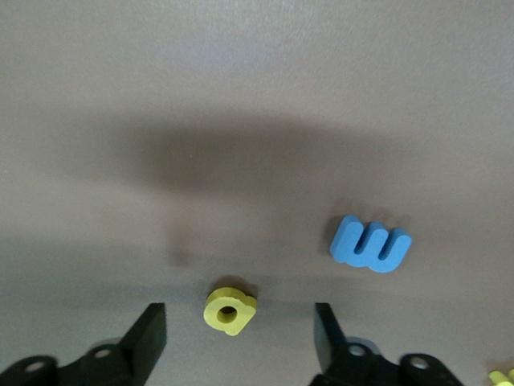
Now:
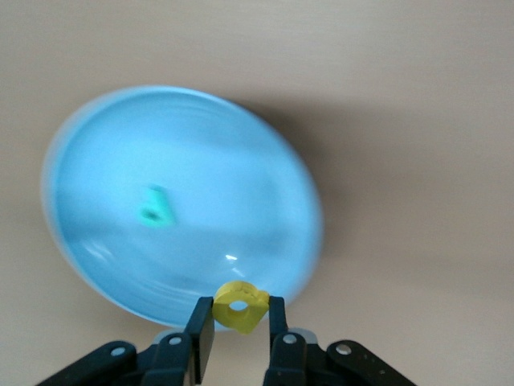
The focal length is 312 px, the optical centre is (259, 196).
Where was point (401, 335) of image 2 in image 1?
[41, 252]
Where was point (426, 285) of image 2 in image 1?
[38, 134]
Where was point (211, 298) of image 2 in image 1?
on the gripper
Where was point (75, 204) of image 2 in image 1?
out of view
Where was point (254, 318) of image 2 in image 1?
moved
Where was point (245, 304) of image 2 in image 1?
moved
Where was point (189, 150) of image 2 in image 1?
out of view
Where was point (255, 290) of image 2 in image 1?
moved
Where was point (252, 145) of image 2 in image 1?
out of view
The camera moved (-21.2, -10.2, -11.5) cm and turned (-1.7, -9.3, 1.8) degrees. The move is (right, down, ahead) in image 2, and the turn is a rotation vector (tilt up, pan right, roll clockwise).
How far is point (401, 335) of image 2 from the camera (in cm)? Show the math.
Same point in image 1: (41, 252)
Lens distortion: small
With the camera's turn undone = (41, 252) rotated by (1.7, 9.3, -1.8) degrees = (112, 243)
Disparity in x = 112 - 401 = -289 px
Pixels from centre = 112 - 259 = -147 px
Depth = (focal length * move right - pixels from centre * move ahead) / disparity = (312 * (-21.2) - (-147) * (-11.5)) / (-289) = (-6614.4 - 1690.5) / (-289) = -8304.9 / (-289) = 28.7 cm
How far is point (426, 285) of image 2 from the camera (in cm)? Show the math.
Same point in image 1: (38, 134)
Lens distortion: small
With the camera's turn undone = (38, 134) rotated by (1.7, 9.3, -1.8) degrees = (104, 136)
Disparity in x = 104 - 426 = -322 px
Pixels from centre = 104 - 259 = -155 px
Depth = (focal length * move right - pixels from centre * move ahead) / disparity = (312 * (-21.2) - (-155) * (-11.5)) / (-322) = (-6614.4 - 1782.5) / (-322) = -8396.9 / (-322) = 26.1 cm
